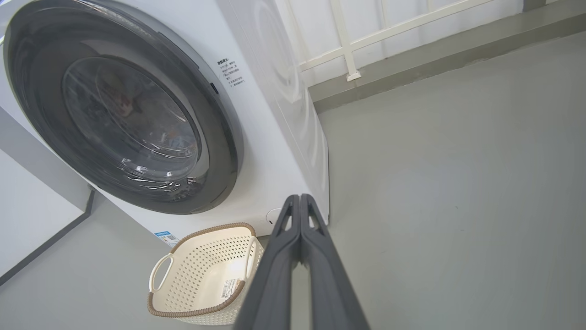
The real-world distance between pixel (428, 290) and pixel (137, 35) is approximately 64.4 centimetres.
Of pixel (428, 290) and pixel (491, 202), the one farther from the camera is pixel (491, 202).
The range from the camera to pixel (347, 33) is 100.4 centimetres.
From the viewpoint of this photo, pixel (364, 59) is 115.5 centimetres away.
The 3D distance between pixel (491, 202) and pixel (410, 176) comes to 19.2 centimetres.
